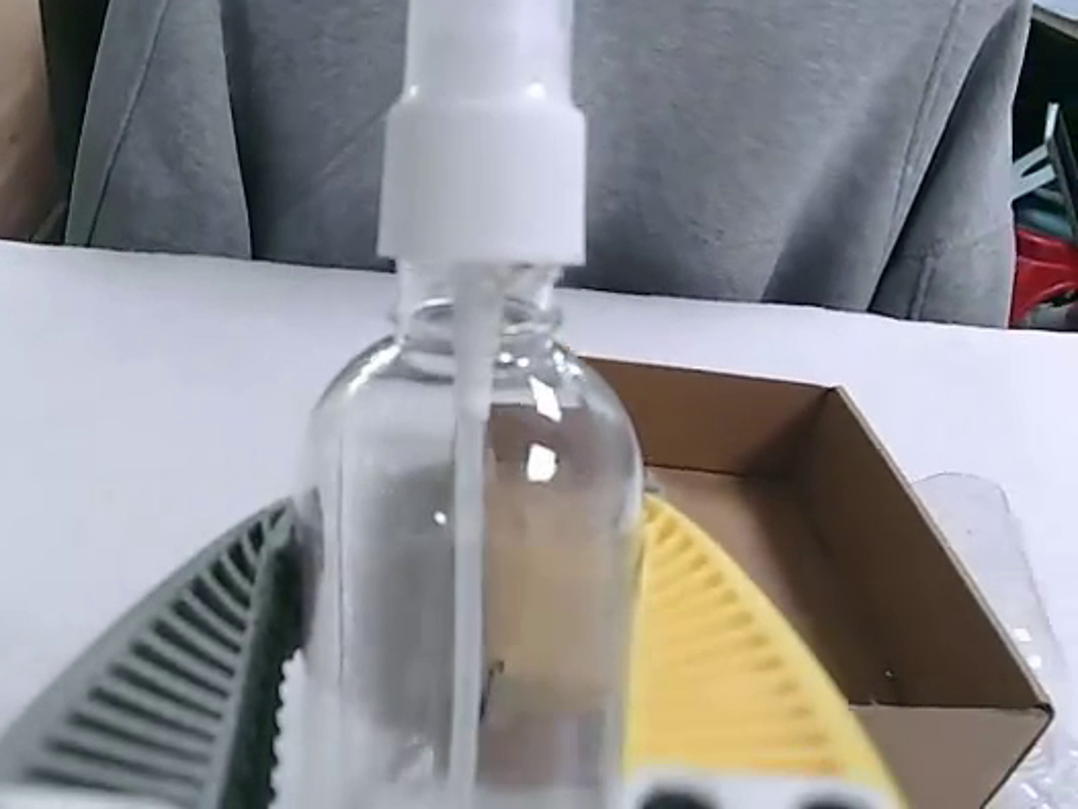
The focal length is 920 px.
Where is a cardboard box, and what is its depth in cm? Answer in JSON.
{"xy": [775, 465], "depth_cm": 39.7}
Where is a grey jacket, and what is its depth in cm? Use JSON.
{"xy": [794, 101], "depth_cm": 50.1}
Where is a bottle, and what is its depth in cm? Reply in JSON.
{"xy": [470, 500], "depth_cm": 9.4}
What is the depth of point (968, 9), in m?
0.48
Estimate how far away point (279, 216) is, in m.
0.55
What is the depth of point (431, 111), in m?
0.10
